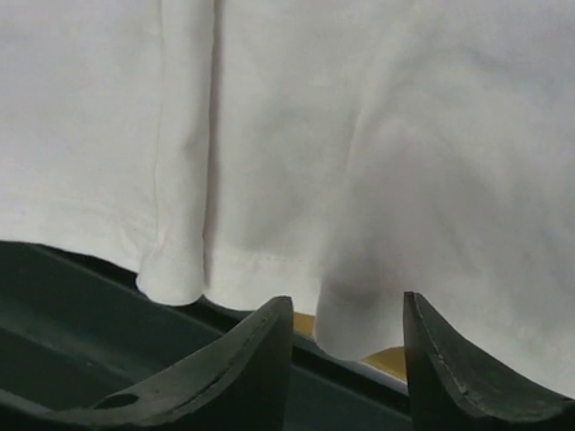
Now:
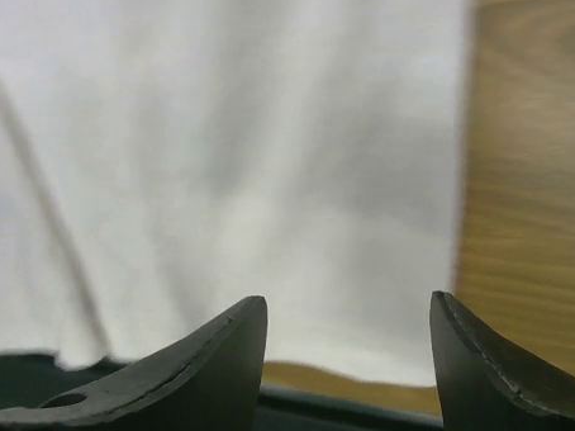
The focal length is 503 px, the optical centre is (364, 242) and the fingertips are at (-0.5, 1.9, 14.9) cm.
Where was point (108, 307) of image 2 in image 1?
[227, 235]
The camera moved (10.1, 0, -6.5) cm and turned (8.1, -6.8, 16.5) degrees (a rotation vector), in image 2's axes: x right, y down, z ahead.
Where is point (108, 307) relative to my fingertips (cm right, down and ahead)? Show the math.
Match in image 1: (227, 235)
Lens distortion: small
Corrected for the turn = (227, 235) rotated by (-8.1, 6.8, -16.5) degrees = (301, 335)
Disparity in x = 301 − 108 = 193 px
Pixels from centre = 301 − 364 = -63 px
Depth = (focal length × move right − pixels from centre × move ahead) ÷ disparity = (503 × 10.1 − (-63) × (-6.5)) ÷ 193 = (5080.3 − 409.5) ÷ 193 = 4670.8 ÷ 193 = 24.2 cm
Right of the camera ≈ -12.5 cm
Down from the camera ≈ 3.2 cm
From the fingertips = (right, down, depth) − fingertips = (-12.5, 3.2, 24.2) − (-0.5, 1.9, 14.9) = (-12.0, 1.3, 9.3) cm
Would closing now pinch that exact spot? no
